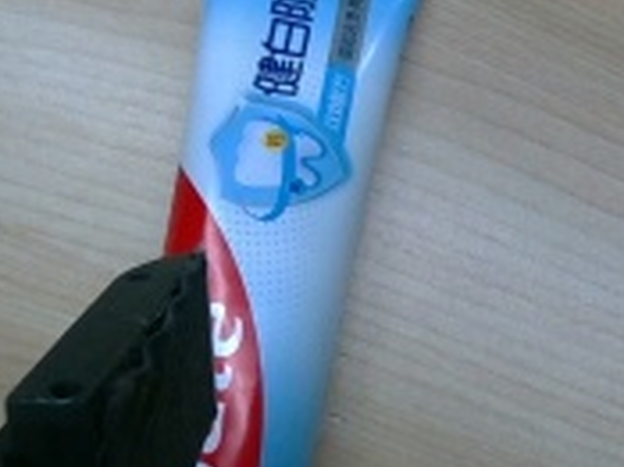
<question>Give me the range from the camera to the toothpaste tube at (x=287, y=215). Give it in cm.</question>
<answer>The camera is 17.1 cm from the toothpaste tube at (x=287, y=215).</answer>
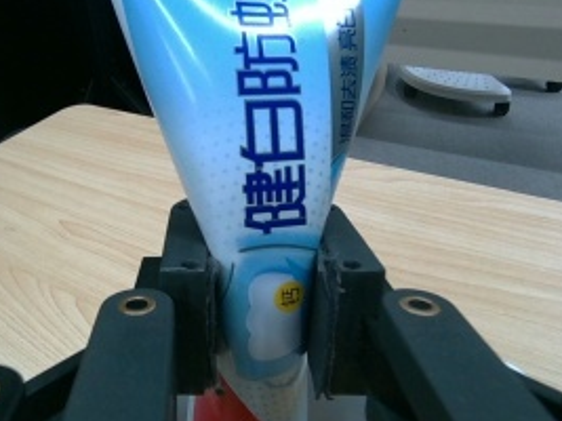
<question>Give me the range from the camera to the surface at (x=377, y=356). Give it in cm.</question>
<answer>The camera is 7.6 cm from the surface at (x=377, y=356).</answer>
